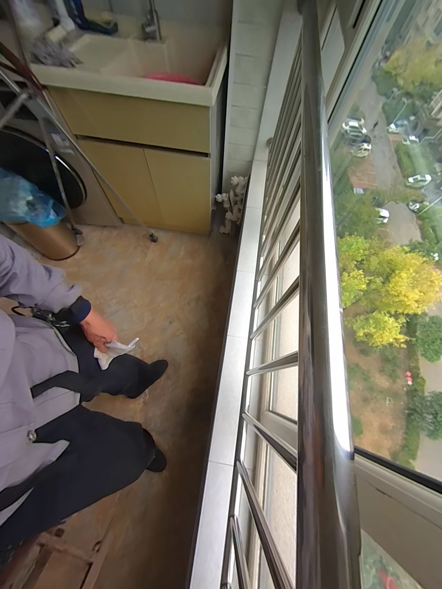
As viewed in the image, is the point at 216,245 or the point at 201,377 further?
the point at 216,245

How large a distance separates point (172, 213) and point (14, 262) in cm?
123.6

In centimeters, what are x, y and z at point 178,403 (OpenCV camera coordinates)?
(-23.2, 60.2, 111.6)

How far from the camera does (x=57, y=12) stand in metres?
0.91

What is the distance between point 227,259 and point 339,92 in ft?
3.31

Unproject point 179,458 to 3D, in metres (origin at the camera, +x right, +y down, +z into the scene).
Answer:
(-0.208, 0.819, 1.008)

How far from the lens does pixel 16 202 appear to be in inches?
40.81

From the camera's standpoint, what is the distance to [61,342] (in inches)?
17.02

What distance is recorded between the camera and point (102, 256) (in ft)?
4.62

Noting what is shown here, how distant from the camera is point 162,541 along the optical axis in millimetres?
898

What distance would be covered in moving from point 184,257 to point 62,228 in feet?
2.81

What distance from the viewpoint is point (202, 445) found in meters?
1.01

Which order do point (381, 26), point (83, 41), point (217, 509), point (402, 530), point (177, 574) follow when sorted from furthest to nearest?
point (83, 41) > point (177, 574) > point (217, 509) > point (381, 26) > point (402, 530)

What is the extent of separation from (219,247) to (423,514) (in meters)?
1.48

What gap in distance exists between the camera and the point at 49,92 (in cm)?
82.1

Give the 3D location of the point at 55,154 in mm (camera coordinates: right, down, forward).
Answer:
(-835, -704, 1019)

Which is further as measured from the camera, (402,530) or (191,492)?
(191,492)

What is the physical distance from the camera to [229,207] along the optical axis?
1515mm

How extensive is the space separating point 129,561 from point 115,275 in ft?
4.67

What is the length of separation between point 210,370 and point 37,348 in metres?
0.90

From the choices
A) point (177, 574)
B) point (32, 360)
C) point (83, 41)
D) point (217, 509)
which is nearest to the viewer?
point (32, 360)

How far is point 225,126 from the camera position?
4.082 ft
